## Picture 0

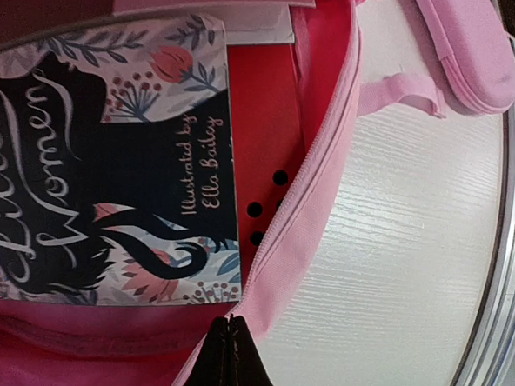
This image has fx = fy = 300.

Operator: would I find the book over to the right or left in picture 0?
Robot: left
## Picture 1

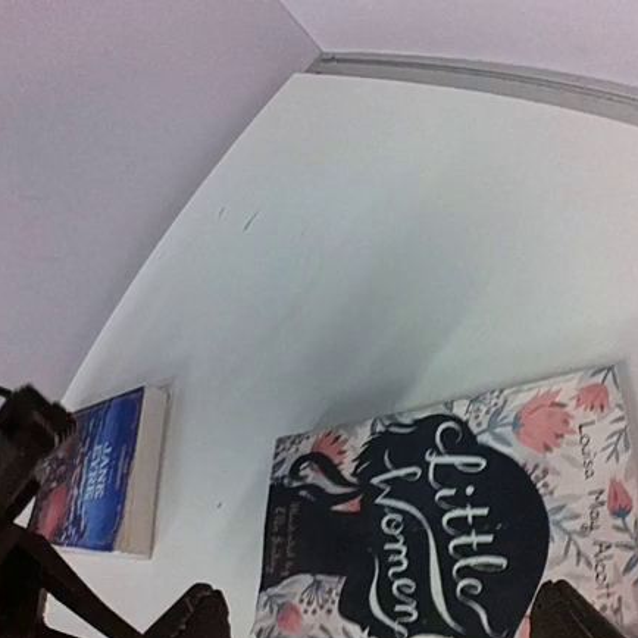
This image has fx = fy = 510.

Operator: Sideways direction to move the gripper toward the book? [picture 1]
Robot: right
